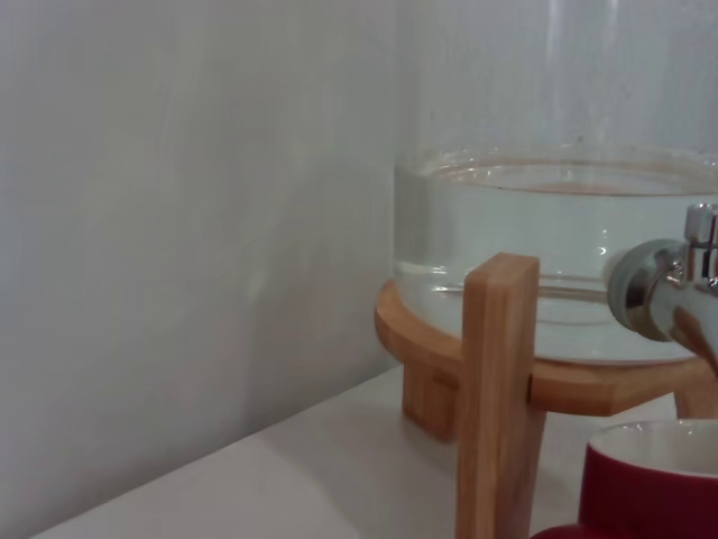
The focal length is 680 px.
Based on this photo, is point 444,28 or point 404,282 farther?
point 444,28

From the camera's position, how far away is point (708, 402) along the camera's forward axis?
0.30 m

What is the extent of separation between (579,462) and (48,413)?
0.26 m

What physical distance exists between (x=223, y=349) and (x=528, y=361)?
194 mm

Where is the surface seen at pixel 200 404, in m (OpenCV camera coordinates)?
(-0.081, 0.071, 0.368)

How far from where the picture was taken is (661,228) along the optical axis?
0.22 metres

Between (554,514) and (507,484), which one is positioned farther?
(554,514)

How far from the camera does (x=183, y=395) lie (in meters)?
0.36

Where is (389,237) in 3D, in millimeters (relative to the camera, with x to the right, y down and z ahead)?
(25, -23, 443)

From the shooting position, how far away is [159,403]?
0.35 metres

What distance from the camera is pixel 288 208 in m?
0.38

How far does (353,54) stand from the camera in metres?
0.39

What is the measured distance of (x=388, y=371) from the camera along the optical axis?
459 mm

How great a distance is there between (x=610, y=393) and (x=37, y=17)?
0.832 ft

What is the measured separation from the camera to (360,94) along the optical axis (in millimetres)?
397

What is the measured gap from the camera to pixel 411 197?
0.865 ft

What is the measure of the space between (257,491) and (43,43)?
0.22 metres

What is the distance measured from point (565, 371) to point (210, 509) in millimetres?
183

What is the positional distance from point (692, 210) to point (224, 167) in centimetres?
22.1

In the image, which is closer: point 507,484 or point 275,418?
point 507,484

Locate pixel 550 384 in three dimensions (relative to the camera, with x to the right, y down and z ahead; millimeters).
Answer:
(66, 37, 227)
